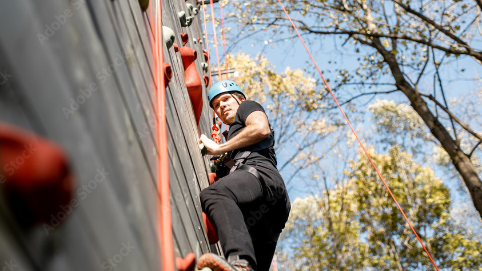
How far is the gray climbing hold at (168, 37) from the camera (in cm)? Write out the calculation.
Endpoints: (164, 25), (168, 48)
Real size: about 12.7 cm
Apparent size = sqrt((168 - 164)^2 + (48 - 25)^2) = 23 px
Focal length: about 460 px
Depth = focal length * real size / apparent size = 460 * 12.7 / 23 = 254.0 cm
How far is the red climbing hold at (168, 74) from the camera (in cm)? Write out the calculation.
Endpoints: (163, 62), (165, 87)
Real size: about 11.5 cm
Apparent size = sqrt((165 - 163)^2 + (87 - 62)^2) = 25 px
Depth = focal length * real size / apparent size = 460 * 11.5 / 25 = 211.6 cm
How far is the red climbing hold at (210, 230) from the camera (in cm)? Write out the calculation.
Endpoints: (204, 212), (214, 244)
Real size: about 17.9 cm
Apparent size = sqrt((214 - 204)^2 + (244 - 212)^2) = 34 px
Depth = focal length * real size / apparent size = 460 * 17.9 / 34 = 242.2 cm
